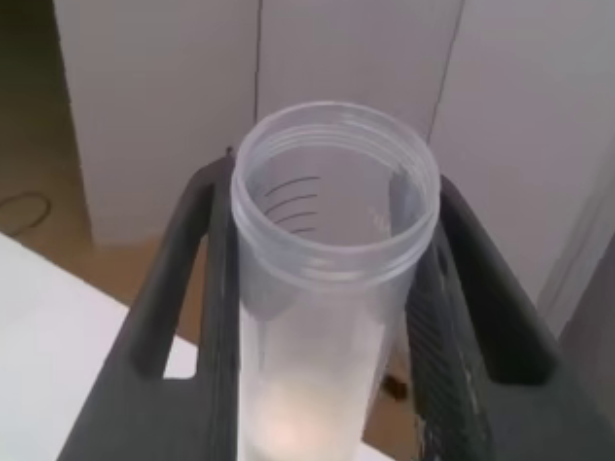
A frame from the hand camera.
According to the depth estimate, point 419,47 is 1.11 meters from the camera.
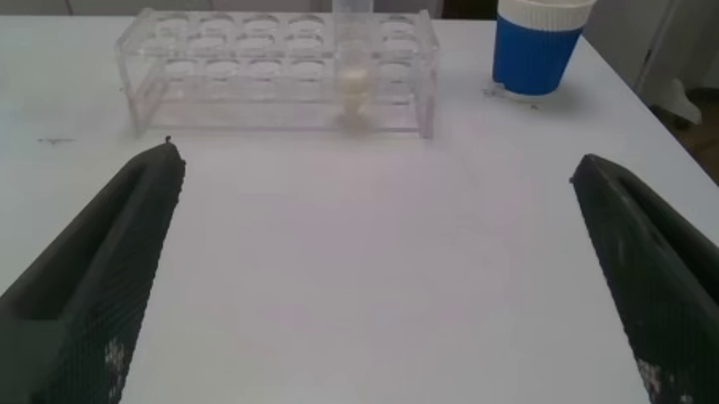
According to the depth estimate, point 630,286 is 0.10 meters from the camera.
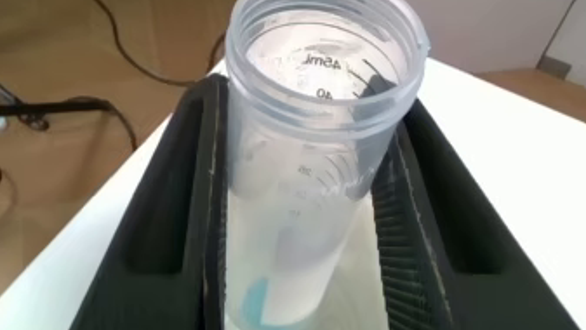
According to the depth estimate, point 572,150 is 0.27 meters from the camera.
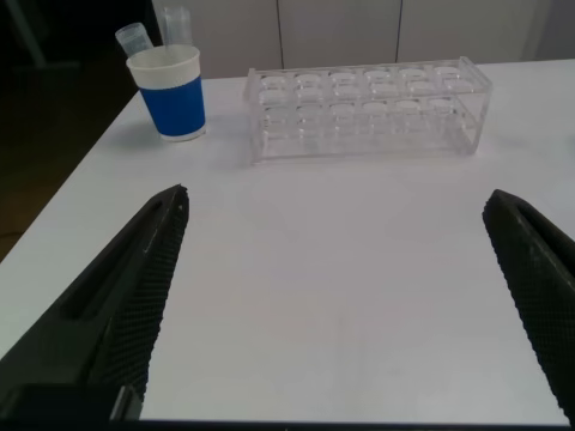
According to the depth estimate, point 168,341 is 0.26 meters from the camera.
